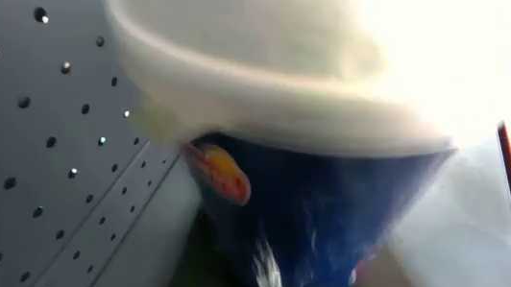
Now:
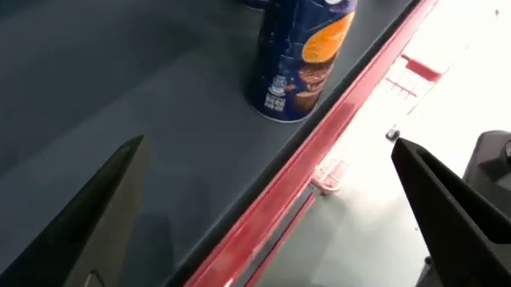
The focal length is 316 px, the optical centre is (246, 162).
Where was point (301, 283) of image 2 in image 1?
out of view
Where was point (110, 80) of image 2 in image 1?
out of view
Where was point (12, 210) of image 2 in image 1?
out of view
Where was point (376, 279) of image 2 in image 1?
out of view
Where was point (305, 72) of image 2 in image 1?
out of view
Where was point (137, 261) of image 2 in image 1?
out of view
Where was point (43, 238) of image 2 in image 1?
on the gripper
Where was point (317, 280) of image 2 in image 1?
out of view
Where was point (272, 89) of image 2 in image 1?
out of view
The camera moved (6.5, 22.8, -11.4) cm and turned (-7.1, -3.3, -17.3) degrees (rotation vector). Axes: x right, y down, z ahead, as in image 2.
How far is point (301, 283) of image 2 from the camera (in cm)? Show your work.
In image 1: out of view, so can't triangulate
Estimated depth: about 107.2 cm
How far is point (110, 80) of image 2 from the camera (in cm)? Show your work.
In image 1: out of view, so can't triangulate
Estimated depth: about 26.6 cm
